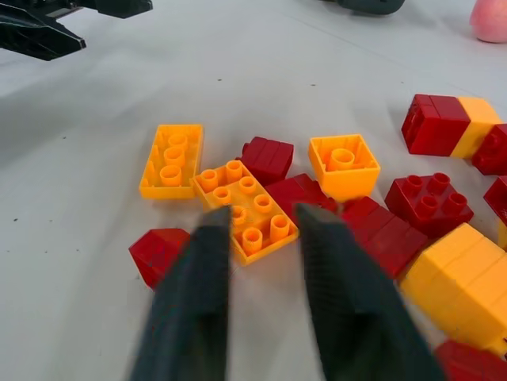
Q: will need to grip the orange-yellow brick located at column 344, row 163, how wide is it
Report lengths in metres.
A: about 0.034 m
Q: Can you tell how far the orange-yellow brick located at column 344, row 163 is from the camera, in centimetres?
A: about 17.9 cm
